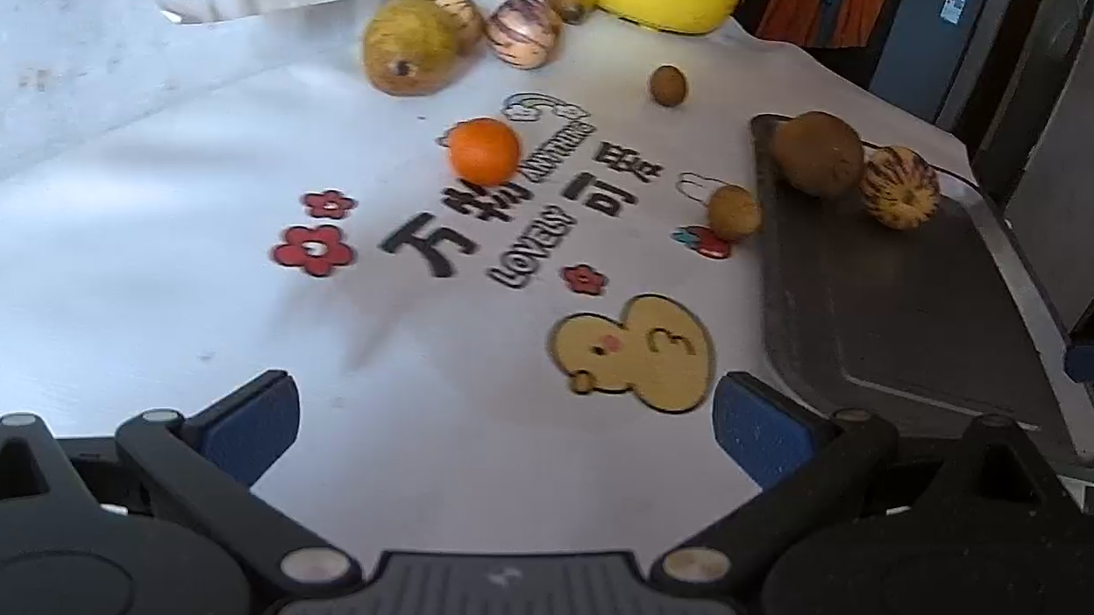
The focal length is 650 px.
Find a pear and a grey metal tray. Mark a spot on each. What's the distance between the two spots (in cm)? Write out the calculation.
Pear: at (408, 45), depth ~ 32.3 cm
Grey metal tray: at (912, 314), depth ~ 28.1 cm
Gap in the image plane ~ 29.0 cm
Depth gap = 32.3 - 28.1 = 4.2 cm
Distance = sqrt(gap in the image plane**2 + depth gap**2) = sqrt(29.0**2 + 4.2**2) = 29.3 cm
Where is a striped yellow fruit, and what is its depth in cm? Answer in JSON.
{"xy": [898, 187], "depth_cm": 33.1}
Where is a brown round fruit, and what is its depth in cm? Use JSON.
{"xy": [819, 151], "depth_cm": 34.5}
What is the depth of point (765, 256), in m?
0.282
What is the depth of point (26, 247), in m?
0.191
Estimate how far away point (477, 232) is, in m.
0.267
